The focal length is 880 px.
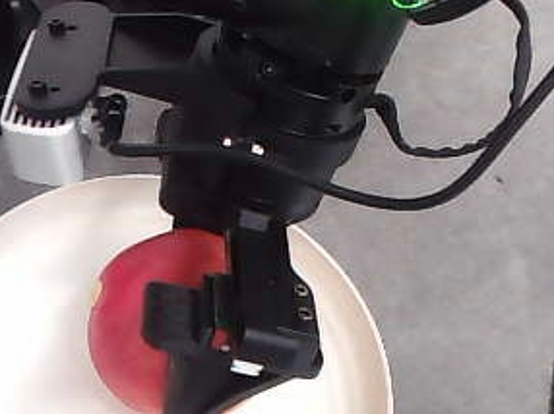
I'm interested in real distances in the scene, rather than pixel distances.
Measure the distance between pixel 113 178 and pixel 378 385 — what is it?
15.9cm

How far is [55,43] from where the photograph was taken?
0.28 m

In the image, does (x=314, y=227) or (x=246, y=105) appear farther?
(x=314, y=227)

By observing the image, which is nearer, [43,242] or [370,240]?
[43,242]

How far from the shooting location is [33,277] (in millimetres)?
399

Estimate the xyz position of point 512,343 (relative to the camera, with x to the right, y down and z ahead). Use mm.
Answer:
(120, 70, 457)

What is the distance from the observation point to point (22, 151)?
0.27 meters

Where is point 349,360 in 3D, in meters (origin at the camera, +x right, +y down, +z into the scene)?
(0.033, 0.071, 0.407)

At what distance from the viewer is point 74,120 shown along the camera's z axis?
0.27m

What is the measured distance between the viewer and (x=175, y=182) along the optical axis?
12.68 inches

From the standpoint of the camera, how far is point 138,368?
34.2cm

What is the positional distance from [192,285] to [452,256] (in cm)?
19.2

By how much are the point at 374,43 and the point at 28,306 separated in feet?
0.70

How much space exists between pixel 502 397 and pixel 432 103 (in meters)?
0.20

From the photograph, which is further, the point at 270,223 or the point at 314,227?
the point at 314,227

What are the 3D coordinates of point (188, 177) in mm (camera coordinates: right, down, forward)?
(-32, -11, 314)

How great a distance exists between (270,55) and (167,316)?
0.10 meters

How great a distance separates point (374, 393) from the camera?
39.6 centimetres

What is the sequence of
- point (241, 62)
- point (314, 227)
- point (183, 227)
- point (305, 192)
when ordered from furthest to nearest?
point (314, 227) → point (183, 227) → point (305, 192) → point (241, 62)

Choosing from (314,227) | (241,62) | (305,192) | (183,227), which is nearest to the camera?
(241,62)

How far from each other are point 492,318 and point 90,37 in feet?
0.90

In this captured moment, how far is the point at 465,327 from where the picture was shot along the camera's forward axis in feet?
1.50

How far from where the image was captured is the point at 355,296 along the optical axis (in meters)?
0.42
